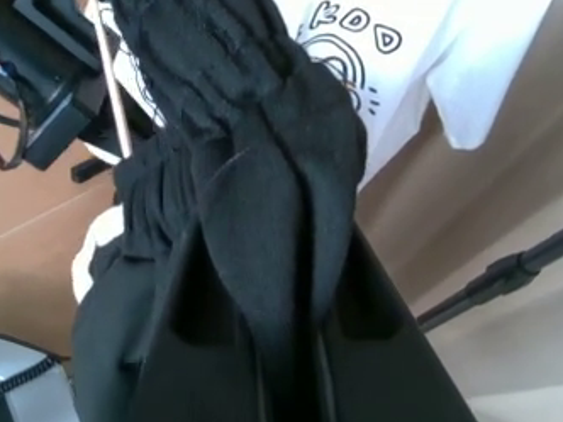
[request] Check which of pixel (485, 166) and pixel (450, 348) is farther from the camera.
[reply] pixel (450, 348)
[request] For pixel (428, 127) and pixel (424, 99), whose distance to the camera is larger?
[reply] pixel (428, 127)
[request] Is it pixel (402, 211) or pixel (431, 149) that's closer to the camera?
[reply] pixel (431, 149)
